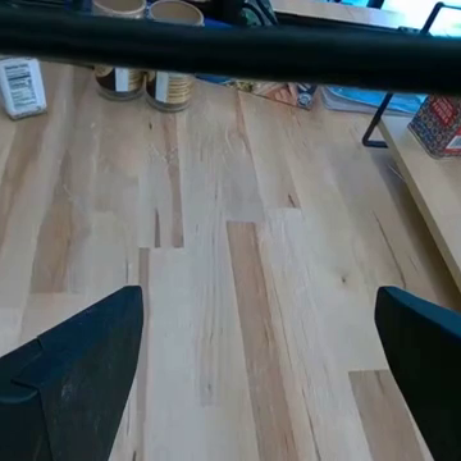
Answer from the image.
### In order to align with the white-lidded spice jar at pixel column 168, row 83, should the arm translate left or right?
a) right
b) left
b) left

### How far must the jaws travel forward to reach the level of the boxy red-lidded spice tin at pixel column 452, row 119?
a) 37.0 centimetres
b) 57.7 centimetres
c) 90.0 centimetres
a) 37.0 centimetres

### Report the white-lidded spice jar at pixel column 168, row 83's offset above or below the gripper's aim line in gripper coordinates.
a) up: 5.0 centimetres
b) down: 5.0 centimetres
a) up: 5.0 centimetres

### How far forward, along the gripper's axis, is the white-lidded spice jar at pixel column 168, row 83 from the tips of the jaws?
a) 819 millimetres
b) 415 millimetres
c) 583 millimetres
b) 415 millimetres

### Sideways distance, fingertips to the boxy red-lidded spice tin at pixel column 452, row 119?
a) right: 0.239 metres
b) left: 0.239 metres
a) right: 0.239 metres

